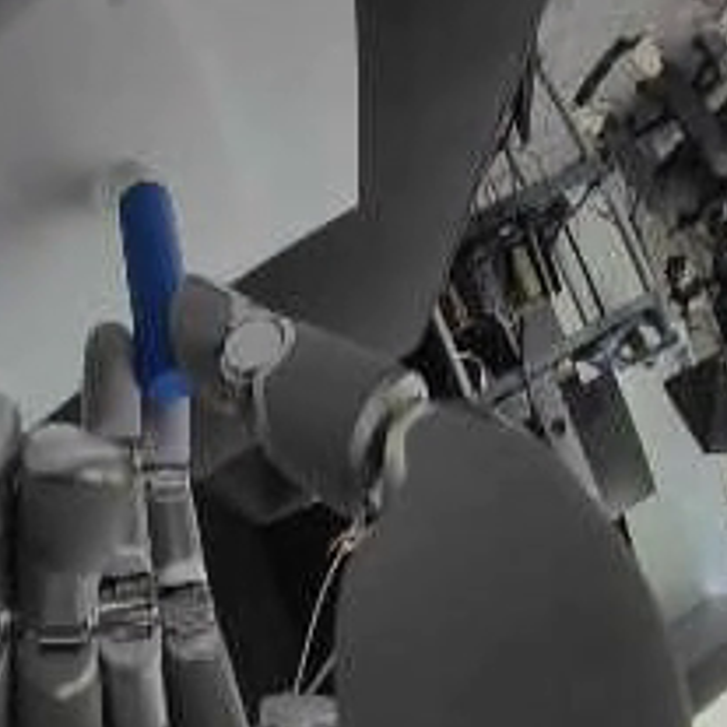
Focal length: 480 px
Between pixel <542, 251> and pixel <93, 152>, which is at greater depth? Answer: pixel <542, 251>
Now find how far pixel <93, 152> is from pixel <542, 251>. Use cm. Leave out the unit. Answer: 147.2
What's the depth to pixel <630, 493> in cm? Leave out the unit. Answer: 127.5
